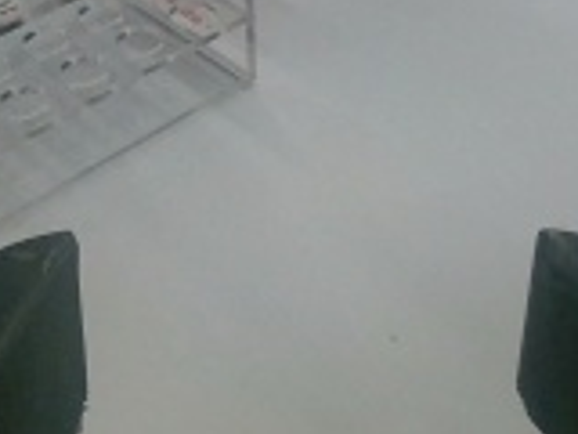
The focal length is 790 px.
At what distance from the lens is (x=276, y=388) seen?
0.22 m

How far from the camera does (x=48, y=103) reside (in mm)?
256

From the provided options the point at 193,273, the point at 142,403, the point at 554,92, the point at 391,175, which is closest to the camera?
the point at 142,403

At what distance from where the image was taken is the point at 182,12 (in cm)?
28.0

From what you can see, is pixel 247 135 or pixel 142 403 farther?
pixel 247 135

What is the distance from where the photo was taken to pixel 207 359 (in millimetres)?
223

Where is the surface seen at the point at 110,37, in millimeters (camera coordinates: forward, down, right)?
(265, -59, -60)

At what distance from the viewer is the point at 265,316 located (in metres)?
0.23

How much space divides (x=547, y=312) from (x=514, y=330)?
0.14 m

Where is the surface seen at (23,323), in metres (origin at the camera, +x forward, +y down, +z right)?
(0.082, 0.011, -0.028)

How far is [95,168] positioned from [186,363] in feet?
0.30

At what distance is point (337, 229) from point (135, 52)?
0.09 m

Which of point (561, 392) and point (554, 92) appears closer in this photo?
point (561, 392)

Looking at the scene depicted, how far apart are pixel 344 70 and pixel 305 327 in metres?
0.12

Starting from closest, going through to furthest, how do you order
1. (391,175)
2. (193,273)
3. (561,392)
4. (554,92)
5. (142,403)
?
(561,392)
(142,403)
(193,273)
(391,175)
(554,92)

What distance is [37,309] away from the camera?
0.09m

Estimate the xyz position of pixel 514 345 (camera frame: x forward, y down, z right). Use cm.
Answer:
(22.6, 3.7, 6.5)

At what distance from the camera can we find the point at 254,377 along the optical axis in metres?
0.22

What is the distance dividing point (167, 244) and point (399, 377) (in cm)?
8.7

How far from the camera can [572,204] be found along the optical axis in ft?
0.87

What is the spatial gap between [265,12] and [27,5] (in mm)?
132

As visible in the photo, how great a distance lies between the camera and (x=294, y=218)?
0.857 feet

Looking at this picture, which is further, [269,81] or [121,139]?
[269,81]
